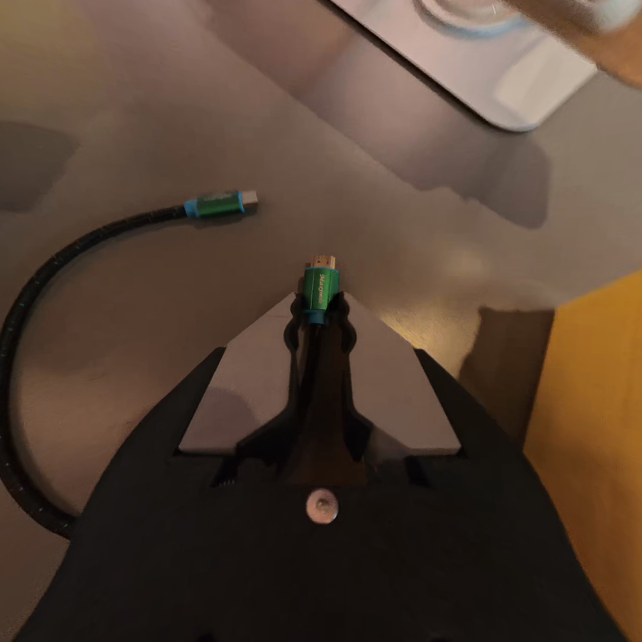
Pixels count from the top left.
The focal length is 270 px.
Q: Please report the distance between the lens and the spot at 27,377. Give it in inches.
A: 5.6
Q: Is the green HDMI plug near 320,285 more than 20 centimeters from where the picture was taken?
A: No.
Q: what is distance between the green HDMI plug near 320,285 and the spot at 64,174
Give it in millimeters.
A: 180
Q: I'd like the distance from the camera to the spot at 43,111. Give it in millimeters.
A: 182
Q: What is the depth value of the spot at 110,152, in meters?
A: 0.176
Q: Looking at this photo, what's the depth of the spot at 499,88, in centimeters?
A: 19.7
